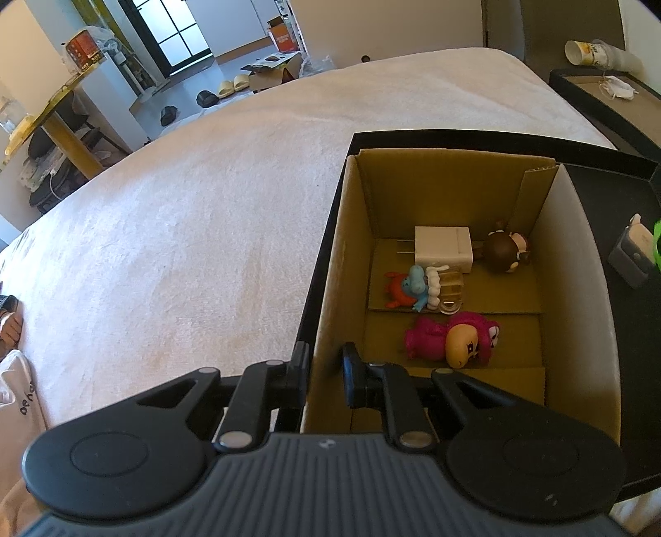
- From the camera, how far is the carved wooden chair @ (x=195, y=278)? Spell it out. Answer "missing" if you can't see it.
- missing
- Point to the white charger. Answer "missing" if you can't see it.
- (x=443, y=248)
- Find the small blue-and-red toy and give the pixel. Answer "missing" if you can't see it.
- (x=406, y=290)
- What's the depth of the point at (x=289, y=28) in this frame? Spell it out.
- one thousand four hundred sixty-seven millimetres
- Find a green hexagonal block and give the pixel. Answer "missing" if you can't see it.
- missing
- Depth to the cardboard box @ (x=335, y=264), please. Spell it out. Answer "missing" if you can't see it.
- one hundred fifty-seven millimetres
